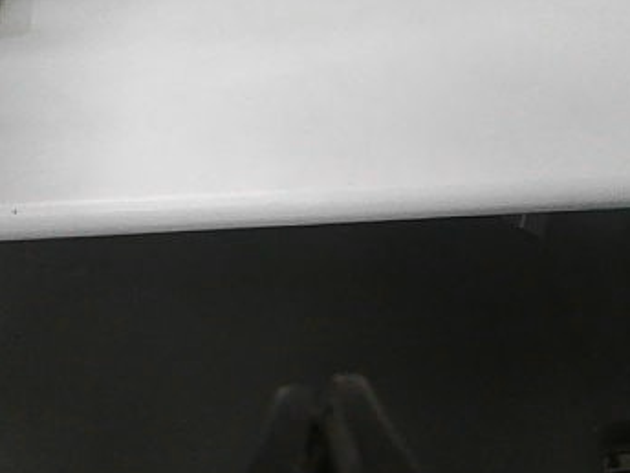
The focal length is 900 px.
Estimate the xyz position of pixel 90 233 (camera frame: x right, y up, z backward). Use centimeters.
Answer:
(-10.0, 0.1, -40.3)

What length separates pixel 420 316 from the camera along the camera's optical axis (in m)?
1.146

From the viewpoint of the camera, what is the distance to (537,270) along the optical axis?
1.171 m

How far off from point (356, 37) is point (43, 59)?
0.151 meters

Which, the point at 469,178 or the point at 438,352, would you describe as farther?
the point at 438,352

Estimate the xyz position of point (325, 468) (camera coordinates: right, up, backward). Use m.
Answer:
(0.001, -0.023, -0.090)

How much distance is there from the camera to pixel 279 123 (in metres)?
0.416

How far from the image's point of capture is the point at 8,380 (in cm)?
111.6

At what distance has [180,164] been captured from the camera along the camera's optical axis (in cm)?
40.7

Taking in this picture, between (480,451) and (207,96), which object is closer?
(207,96)

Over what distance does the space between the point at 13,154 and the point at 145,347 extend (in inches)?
29.24

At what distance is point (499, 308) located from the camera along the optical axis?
3.768ft

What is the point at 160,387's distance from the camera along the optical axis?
1.109 m

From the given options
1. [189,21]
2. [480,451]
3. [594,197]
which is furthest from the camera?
[480,451]

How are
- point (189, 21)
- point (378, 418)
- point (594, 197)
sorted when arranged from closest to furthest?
point (378, 418)
point (594, 197)
point (189, 21)

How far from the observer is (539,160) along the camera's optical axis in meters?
0.407

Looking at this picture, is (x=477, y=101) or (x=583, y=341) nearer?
(x=477, y=101)

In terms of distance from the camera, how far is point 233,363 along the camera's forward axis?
1.120 meters

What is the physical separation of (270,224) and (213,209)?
2.6cm

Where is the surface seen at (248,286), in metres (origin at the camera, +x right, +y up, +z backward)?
(-0.086, -0.065, -1.162)

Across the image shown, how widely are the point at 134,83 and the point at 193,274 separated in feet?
2.475

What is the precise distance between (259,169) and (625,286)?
0.874m

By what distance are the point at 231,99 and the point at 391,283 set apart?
766 mm
